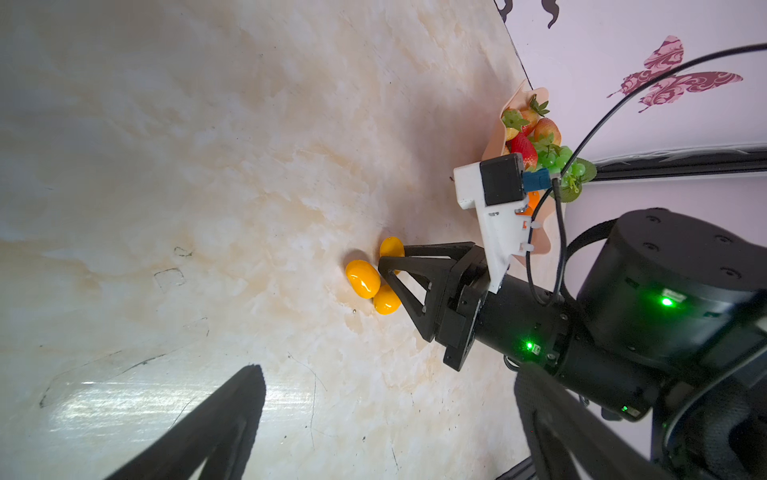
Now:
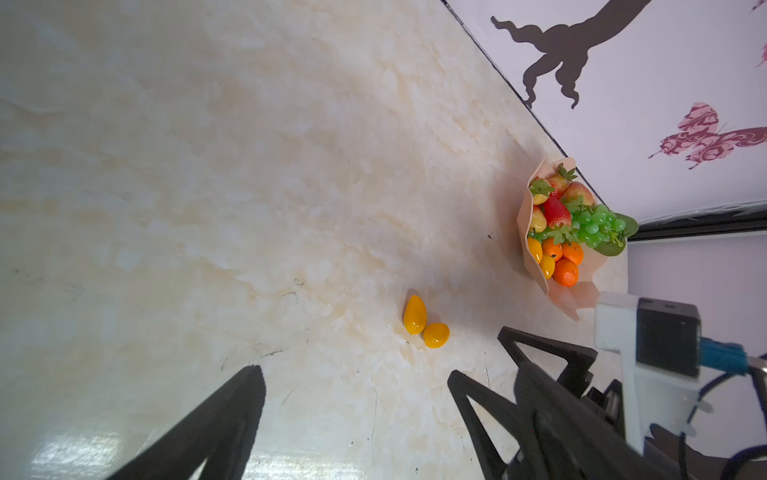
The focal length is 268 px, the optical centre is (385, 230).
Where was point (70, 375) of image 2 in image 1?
out of view
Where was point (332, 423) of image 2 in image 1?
hidden
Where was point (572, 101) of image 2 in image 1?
[550, 17]
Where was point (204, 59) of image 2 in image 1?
out of view
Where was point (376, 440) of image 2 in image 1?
[317, 424]
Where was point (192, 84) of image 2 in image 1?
out of view
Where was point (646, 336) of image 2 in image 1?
moved
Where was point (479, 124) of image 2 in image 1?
[449, 30]
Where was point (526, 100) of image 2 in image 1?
[502, 8]
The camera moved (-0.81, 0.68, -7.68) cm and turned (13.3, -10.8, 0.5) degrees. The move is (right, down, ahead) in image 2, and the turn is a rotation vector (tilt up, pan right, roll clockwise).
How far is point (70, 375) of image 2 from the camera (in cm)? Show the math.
Same point in image 1: out of view, so can't triangulate
Estimated depth ≈ 16.8 cm
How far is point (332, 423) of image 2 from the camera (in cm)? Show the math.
Same point in image 1: hidden, so can't triangulate
Estimated depth ≈ 25.0 cm
